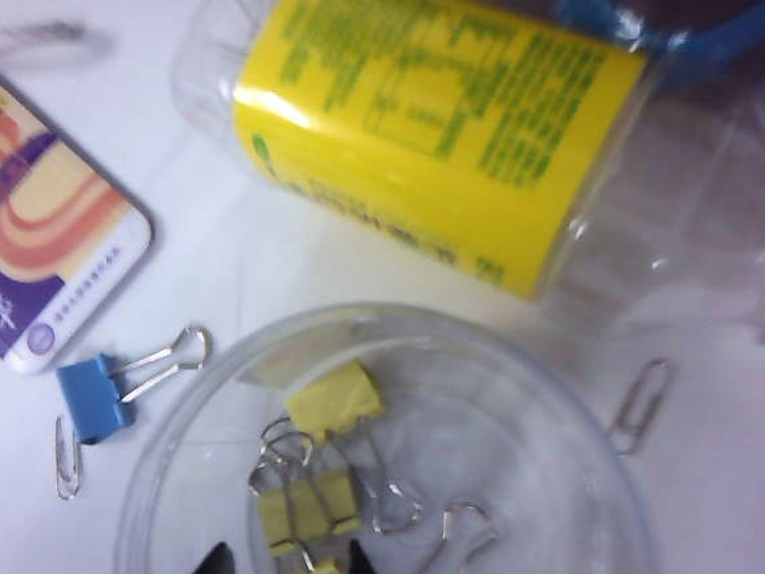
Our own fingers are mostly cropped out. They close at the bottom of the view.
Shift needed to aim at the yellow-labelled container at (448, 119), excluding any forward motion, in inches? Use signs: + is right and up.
(1.1, 2.0)
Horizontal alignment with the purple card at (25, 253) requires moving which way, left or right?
left
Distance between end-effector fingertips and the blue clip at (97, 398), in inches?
4.7
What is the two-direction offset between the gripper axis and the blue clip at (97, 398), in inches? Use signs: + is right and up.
(-2.9, -1.6)
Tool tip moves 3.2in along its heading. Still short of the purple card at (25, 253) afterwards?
yes
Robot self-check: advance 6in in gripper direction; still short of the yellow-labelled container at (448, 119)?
no
